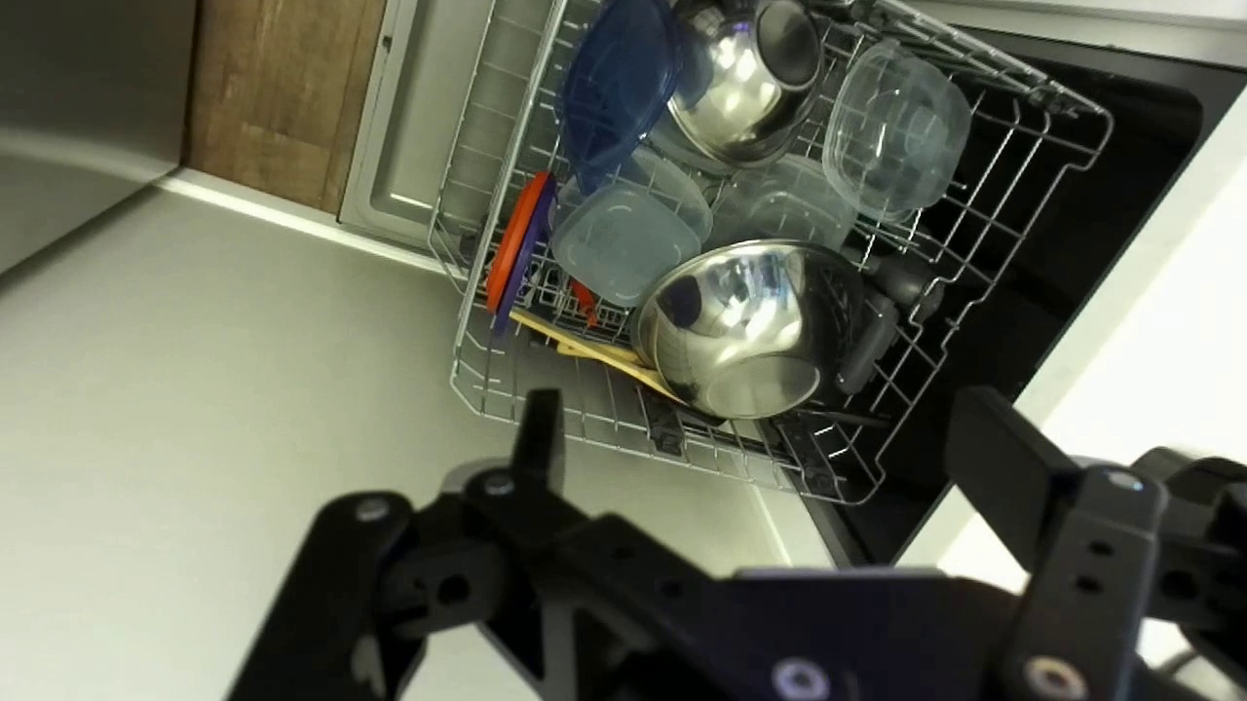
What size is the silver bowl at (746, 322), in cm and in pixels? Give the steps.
Physical size ≈ 27.5 cm
Opposite edges: (631, 329), (859, 329)
Size in the image = 859 − 631 = 228 px
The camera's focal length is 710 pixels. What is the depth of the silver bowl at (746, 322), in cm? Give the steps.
Distance = focal length × physical size / size in the image = 710 × 27.5 / 228 = 85.6 cm
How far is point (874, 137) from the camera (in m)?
0.769
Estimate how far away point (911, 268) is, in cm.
86.8
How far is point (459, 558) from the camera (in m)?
0.113
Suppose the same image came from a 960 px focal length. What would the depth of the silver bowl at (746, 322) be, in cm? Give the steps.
Distance = focal length × physical size / size in the image = 960 × 27.5 / 228 = 115.8 cm
